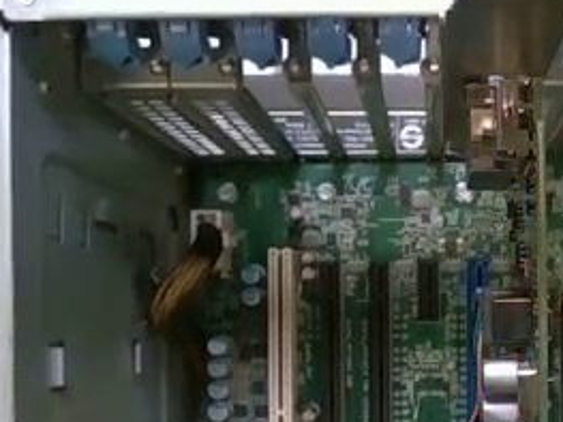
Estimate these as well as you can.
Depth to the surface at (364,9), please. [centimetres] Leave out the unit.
21.6

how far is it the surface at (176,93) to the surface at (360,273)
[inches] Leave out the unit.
4.8

